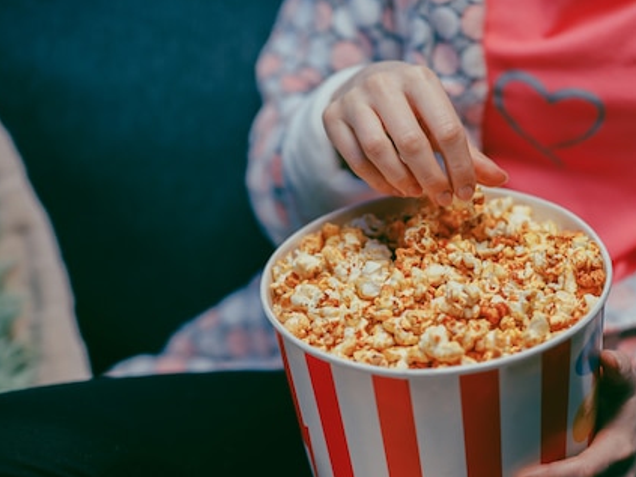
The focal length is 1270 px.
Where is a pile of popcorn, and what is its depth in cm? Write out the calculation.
Position in the image: (436, 285)
Edge pixels: (271, 297), (605, 270)
Apparent size = sqrt((605 - 271)^2 + (297 - 270)^2) = 335 px
Real size ≈ 20.5 cm
Distance = focal length * real size / apparent size = 1270 * 20.5 / 335 = 77.7 cm
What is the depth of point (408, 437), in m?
0.75
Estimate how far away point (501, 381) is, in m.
0.72
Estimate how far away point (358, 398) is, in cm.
74.4
